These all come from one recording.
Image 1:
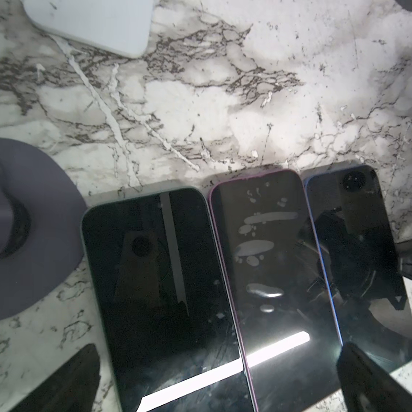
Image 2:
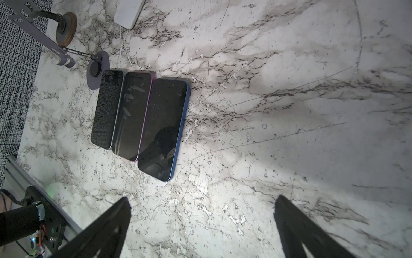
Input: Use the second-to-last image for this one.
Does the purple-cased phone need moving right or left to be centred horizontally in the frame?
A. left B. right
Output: A
